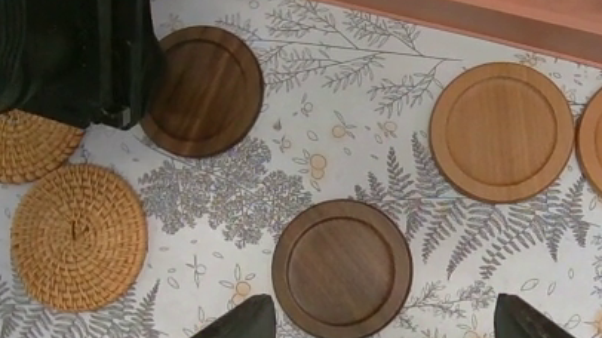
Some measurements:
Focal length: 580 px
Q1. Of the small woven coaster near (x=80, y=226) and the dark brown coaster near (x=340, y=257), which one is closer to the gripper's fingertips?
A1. The dark brown coaster

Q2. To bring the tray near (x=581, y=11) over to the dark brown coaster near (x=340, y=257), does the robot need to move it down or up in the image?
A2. Down

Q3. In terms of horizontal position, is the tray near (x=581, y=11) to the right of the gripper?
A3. Yes

